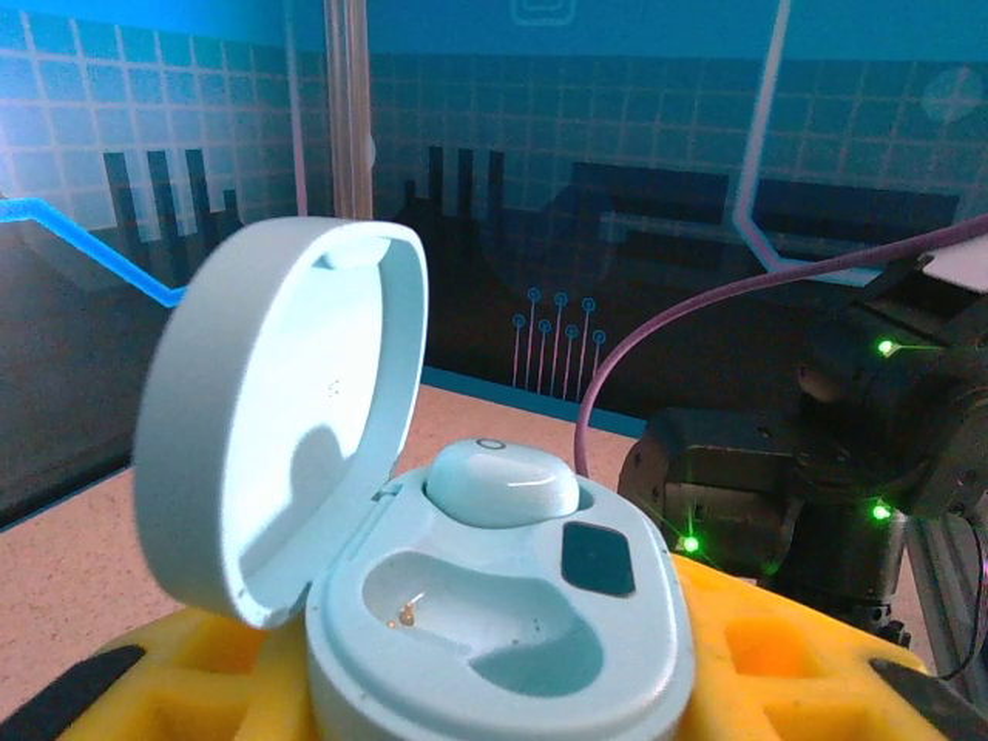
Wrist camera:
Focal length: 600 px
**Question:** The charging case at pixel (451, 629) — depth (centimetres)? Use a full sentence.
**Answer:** Along the camera's viewing axis, the charging case at pixel (451, 629) is 6.0 cm out.

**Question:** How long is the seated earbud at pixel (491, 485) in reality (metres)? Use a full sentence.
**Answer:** The maximum extent of the seated earbud at pixel (491, 485) is roughly 0.021 m.

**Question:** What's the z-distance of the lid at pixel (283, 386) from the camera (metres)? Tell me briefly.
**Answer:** The lid at pixel (283, 386) sits 0.066 m from the camera.

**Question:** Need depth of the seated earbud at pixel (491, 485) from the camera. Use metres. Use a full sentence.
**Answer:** The distance between the lens and the seated earbud at pixel (491, 485) is 0.076 m.

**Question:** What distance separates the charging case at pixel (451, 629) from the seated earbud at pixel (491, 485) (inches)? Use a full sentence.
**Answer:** The distance of the charging case at pixel (451, 629) from the seated earbud at pixel (491, 485) is about 0.8 in.

